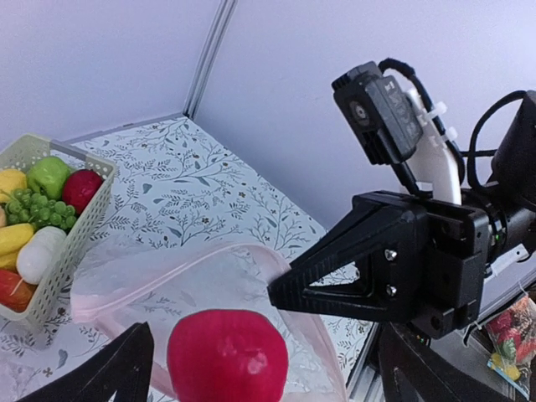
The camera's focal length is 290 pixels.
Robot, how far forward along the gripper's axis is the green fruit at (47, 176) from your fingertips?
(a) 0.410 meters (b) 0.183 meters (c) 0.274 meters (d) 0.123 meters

c

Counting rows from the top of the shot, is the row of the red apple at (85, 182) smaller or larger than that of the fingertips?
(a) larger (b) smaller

b

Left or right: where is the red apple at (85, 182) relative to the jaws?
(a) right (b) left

b

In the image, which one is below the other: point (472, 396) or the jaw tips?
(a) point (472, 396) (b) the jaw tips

a

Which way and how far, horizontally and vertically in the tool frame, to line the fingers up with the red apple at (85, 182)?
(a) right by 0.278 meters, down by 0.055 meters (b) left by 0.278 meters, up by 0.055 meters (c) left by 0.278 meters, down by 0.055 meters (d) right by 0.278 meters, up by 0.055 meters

c

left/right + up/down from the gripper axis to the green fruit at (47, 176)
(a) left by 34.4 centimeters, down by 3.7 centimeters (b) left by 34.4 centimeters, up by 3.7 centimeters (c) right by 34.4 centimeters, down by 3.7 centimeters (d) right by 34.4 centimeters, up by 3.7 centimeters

a

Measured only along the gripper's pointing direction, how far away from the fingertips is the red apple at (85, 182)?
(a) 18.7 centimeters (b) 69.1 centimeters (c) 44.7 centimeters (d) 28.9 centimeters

d

